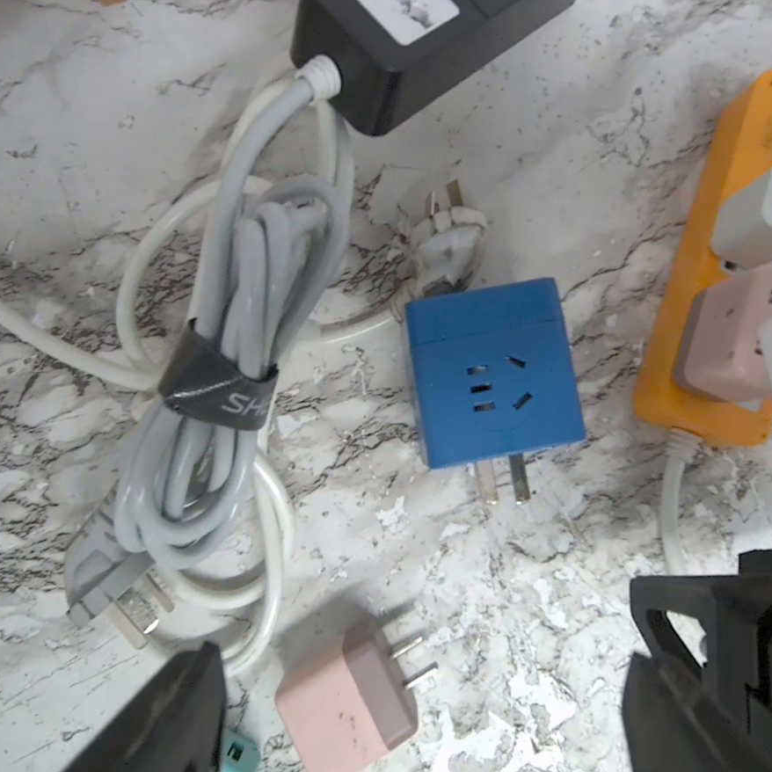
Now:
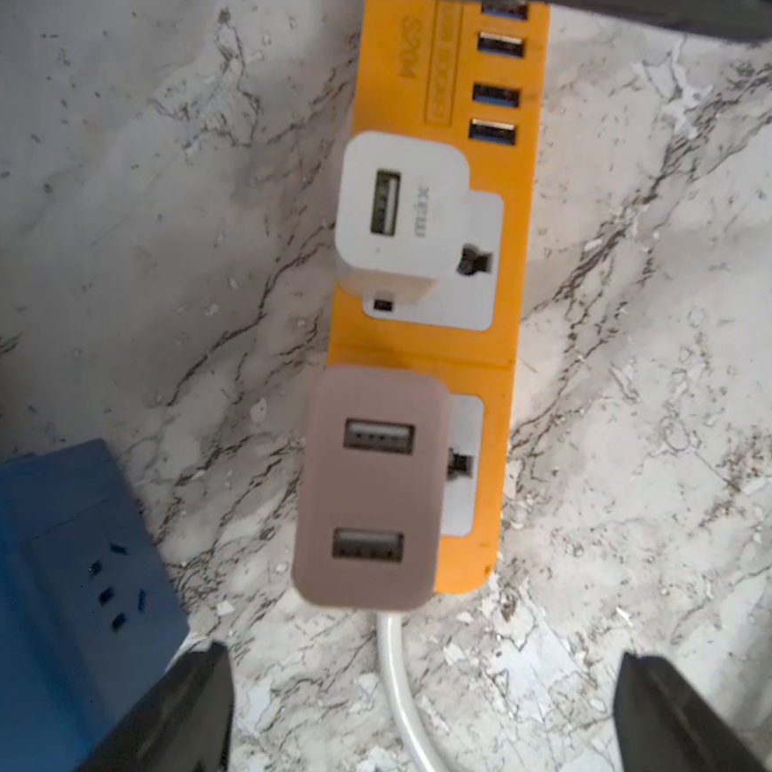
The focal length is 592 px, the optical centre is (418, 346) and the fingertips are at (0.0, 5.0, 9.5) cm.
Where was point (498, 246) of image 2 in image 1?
out of view
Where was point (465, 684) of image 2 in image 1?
[705, 533]
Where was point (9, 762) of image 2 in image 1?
[543, 421]
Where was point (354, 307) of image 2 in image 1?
[711, 264]
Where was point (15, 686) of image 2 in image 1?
[553, 384]
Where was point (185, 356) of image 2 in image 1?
[575, 276]
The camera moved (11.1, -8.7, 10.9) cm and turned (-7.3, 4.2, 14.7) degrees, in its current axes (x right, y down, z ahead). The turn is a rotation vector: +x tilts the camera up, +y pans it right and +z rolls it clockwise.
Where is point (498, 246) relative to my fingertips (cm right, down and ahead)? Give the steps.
Match in image 1: out of view, so can't triangulate
Estimated depth ≈ 15.3 cm
Right of the camera ≈ 2.1 cm
Down from the camera ≈ -2.4 cm
From the fingertips = (right, down, depth) - fingertips = (2.1, -2.4, 15.3) - (0.0, 5.0, 9.5) = (2.1, -7.4, 5.8) cm
Between the fingers? no
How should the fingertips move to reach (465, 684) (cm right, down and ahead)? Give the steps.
Match in image 1: (705, 533)
Lens distortion: small
Corrected for the turn = (705, 533) rotated by (7.3, -4.2, -14.7) degrees = (674, 381)
Shift in y = 381 - 684 = -303 px
Pixels from centre = 381 - 346 = 35 px
Depth = (focal length * move down - pixels from centre * move ahead) / shift = (592 * (-8.7) - 35 * 10.9) / (-303) = (-5150.4 - 381.5) / (-303) = -5531.9 / (-303) = 18.3 cm
Right of the camera ≈ 1.4 cm
Down from the camera ≈ 9.8 cm
From the fingertips = (right, down, depth) - fingertips = (1.4, 9.8, 18.3) - (0.0, 5.0, 9.5) = (1.4, 4.8, 8.8) cm
Between the fingers? no
